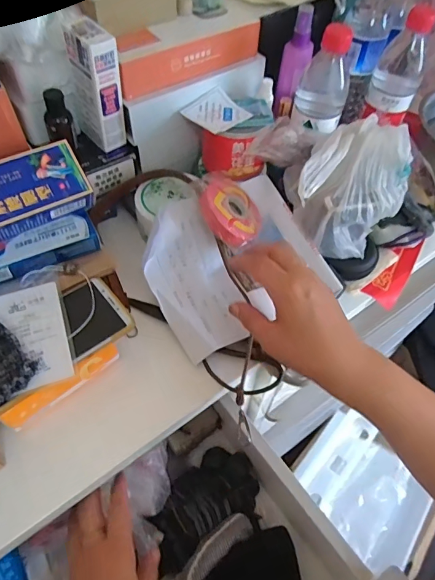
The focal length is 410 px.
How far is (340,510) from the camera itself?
98.7 cm

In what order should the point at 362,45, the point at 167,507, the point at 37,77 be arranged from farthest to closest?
the point at 362,45 > the point at 167,507 > the point at 37,77

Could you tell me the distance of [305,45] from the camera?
511 mm

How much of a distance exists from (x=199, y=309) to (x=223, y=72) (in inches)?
11.74

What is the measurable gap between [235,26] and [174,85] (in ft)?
0.331

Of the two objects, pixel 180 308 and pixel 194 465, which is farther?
pixel 194 465

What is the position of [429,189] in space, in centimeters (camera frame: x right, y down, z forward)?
(28.7, -13.6, 56.1)

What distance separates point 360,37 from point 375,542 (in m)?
0.991

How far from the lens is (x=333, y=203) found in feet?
1.396

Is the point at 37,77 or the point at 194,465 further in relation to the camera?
the point at 194,465

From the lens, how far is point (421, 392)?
0.318m

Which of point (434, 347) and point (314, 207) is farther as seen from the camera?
point (434, 347)

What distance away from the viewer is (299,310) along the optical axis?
326mm

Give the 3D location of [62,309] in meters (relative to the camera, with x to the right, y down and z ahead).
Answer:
(-0.151, 0.019, 0.404)

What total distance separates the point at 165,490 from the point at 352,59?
1.965 feet

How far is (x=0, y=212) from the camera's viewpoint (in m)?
0.382

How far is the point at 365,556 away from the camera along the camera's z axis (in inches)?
36.44

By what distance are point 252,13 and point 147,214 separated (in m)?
0.277

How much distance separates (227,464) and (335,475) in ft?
2.041

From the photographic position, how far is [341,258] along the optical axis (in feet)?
1.621

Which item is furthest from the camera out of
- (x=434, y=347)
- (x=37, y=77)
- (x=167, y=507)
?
(x=434, y=347)

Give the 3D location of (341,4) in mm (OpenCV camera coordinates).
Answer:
(166, -380, 551)

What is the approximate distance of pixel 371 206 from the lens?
42.7 cm
